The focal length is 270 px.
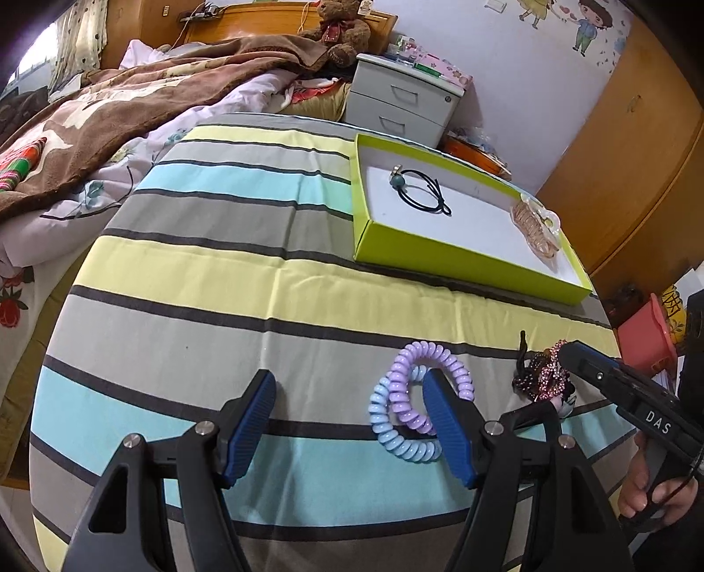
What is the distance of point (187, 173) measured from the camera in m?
0.19

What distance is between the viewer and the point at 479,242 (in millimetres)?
233

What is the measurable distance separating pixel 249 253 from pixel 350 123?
3.275ft

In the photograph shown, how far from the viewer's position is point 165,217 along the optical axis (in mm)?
159

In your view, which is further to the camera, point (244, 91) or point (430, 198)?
point (244, 91)

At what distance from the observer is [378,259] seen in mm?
174

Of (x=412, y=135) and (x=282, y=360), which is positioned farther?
(x=412, y=135)

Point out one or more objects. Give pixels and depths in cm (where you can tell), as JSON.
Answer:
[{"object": "black cord bracelet", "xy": [420, 192]}, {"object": "striped cloth", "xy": [273, 282], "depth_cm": 15.3}, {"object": "green tray", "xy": [462, 260], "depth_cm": 17.2}, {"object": "purple coil tie", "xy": [399, 386]}]

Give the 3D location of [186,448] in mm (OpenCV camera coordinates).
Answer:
(-48, 43, 62)

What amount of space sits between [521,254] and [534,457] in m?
0.25

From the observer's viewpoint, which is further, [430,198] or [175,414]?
[430,198]

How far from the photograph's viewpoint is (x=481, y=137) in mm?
1024

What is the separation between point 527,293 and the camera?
0.21 meters

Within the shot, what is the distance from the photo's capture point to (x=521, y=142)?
1.00 metres

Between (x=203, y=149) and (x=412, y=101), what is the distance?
2.823ft

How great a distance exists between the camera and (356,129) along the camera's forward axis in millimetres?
316

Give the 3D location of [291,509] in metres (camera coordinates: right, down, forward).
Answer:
(-0.025, 0.091, 0.092)

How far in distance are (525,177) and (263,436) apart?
5.300ft
